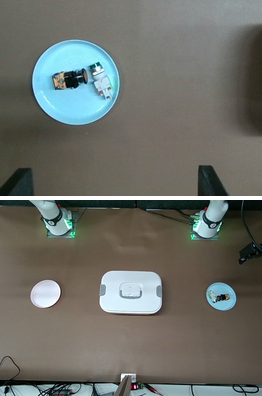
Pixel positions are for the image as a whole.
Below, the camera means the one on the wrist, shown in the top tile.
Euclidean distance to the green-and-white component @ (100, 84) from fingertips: 0.42 m
